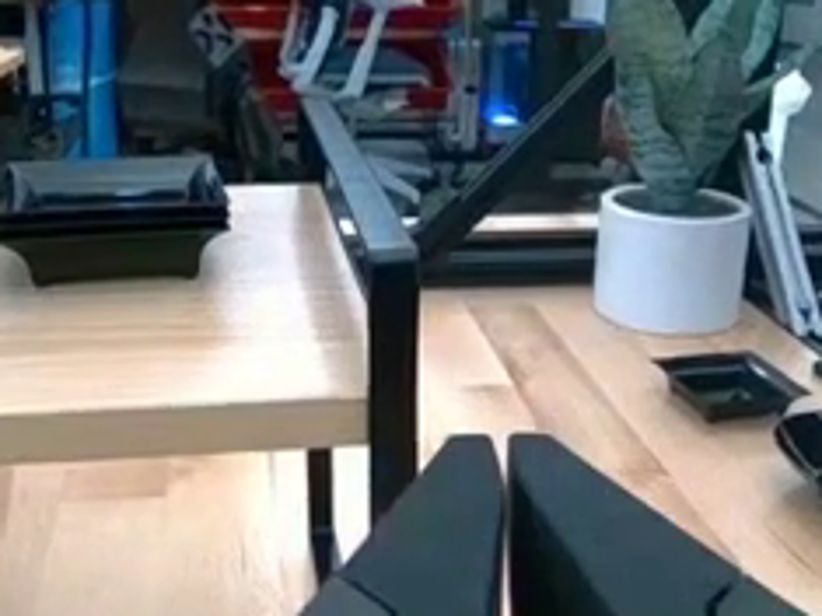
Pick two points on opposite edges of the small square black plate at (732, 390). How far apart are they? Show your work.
Actual size ≈ 6.8 cm
Edges: (673, 388), (799, 388)
Apparent size = 799 - 673 = 126 px
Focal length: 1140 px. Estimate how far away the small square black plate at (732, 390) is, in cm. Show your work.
Distance = focal length · actual size / apparent size = 1140 · 6.8 / 126 = 61.5 cm
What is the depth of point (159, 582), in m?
0.45
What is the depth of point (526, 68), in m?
3.57
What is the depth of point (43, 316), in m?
0.29
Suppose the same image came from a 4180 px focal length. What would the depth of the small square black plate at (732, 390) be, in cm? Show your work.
Distance = focal length · actual size / apparent size = 4180 · 6.8 / 126 = 225.6 cm
